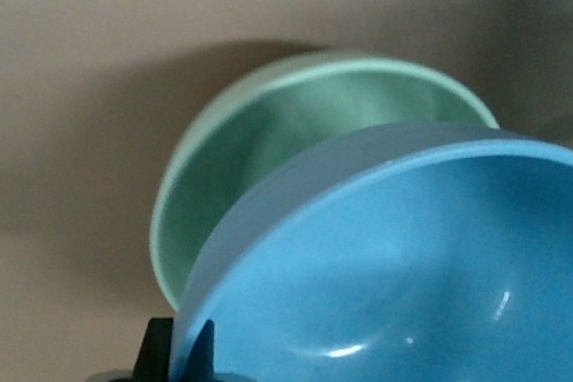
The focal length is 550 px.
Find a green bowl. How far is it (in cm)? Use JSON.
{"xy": [252, 151], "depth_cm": 22.8}
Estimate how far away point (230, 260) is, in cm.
12.6
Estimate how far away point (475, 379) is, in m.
0.181
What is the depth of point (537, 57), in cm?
23.1
